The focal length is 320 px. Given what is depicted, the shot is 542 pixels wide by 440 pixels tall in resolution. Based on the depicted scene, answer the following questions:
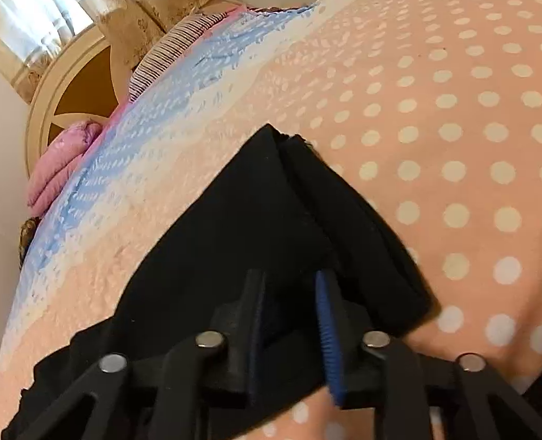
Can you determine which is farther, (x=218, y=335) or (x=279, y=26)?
(x=279, y=26)

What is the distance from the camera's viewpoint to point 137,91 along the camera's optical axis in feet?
4.56

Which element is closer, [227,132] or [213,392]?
[213,392]

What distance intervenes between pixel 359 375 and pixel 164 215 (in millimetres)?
307

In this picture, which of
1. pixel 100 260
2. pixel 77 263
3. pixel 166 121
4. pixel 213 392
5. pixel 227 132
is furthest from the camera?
pixel 166 121

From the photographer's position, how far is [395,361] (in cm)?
6.7

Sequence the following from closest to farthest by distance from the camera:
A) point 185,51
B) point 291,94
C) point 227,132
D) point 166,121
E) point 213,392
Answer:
point 213,392
point 291,94
point 227,132
point 166,121
point 185,51

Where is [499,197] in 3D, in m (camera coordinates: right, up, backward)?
(0.075, 0.006, -0.086)

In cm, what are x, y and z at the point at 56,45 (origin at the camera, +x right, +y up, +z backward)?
(-130.1, 99.7, -137.9)

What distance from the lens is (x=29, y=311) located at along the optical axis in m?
0.67

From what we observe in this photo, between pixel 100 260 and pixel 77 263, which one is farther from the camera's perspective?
pixel 77 263

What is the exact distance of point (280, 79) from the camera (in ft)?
0.99

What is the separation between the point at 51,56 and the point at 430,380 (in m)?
2.17

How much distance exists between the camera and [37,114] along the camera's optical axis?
60.69 inches

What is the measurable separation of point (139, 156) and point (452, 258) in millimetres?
668

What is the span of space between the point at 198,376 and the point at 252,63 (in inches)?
18.96

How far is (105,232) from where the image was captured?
50.5 cm

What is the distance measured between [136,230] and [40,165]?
5.001ft

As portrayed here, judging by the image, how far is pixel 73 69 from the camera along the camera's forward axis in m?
1.47

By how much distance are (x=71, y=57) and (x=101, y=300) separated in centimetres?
177.5

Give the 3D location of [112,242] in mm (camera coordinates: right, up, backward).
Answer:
(-243, -38, -448)

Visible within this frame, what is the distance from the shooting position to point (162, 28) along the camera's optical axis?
4.773ft

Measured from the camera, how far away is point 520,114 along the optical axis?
92mm
